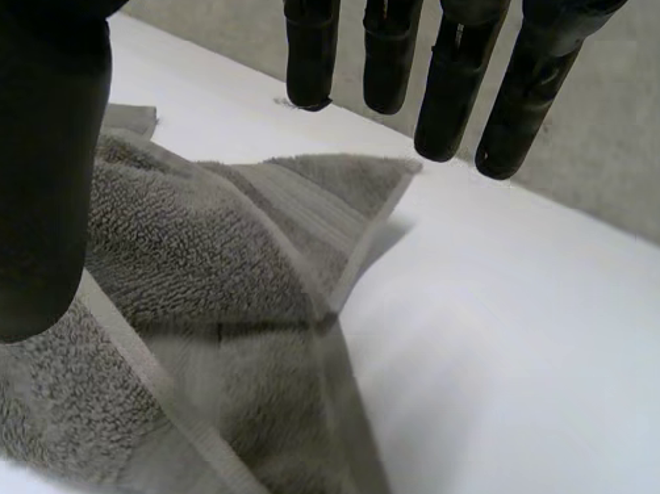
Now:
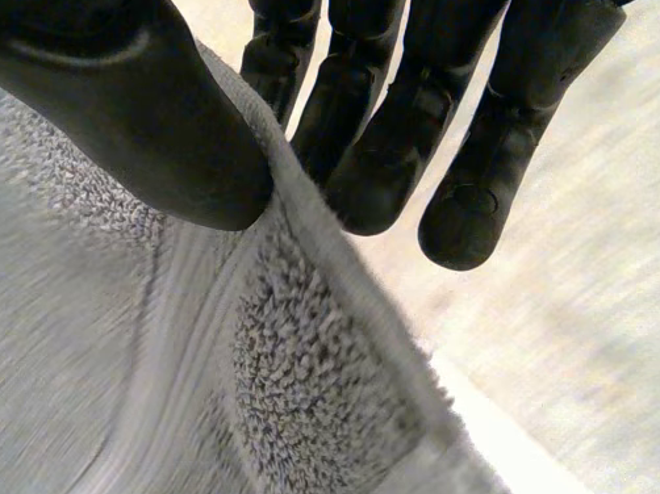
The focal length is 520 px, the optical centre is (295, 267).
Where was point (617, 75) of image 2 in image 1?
out of view
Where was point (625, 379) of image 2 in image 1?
out of view
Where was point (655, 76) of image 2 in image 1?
out of view
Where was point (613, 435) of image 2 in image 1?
out of view
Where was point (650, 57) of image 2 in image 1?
out of view
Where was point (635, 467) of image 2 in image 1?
out of view
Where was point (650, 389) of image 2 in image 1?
out of view
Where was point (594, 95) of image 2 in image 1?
out of view
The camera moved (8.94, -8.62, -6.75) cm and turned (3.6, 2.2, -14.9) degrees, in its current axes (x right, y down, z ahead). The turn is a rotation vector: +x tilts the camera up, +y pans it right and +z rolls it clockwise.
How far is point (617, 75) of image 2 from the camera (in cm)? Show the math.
Match in image 1: out of view, so can't triangulate
Depth by eye ≈ 53.8 cm
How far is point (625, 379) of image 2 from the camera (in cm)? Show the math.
Match in image 1: out of view, so can't triangulate
Depth by eye ≈ 57.9 cm
